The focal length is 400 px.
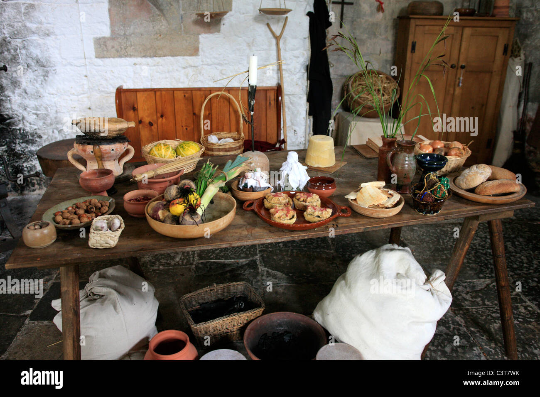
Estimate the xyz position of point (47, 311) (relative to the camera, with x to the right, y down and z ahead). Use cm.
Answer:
(-161, 81, 286)

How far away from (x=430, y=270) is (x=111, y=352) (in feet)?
8.18

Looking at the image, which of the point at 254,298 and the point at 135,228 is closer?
the point at 135,228

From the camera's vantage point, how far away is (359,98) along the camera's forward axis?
5.16 meters

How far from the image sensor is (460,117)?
5.34 meters

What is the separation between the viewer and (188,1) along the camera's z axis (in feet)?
13.4

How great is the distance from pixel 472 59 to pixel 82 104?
15.6 ft

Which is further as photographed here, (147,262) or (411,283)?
(147,262)

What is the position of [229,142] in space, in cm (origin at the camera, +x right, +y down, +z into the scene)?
(-37, -51, 360)

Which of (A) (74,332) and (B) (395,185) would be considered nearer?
(A) (74,332)

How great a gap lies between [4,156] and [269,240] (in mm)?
3857

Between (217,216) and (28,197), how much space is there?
358 centimetres

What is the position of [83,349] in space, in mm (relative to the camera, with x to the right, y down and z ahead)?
(-1033, 838, 2193)

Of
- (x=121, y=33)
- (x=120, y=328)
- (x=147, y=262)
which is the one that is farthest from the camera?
(x=121, y=33)

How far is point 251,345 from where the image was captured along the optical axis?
222cm

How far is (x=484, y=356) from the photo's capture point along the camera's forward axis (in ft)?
8.18

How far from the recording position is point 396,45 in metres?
5.54

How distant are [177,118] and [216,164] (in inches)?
67.9

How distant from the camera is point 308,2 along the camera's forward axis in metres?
4.27

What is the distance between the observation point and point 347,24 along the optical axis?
5.44 metres

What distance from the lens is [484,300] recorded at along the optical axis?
9.75ft

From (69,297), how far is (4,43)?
3431mm

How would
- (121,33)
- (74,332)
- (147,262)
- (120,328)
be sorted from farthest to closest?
1. (121,33)
2. (147,262)
3. (120,328)
4. (74,332)
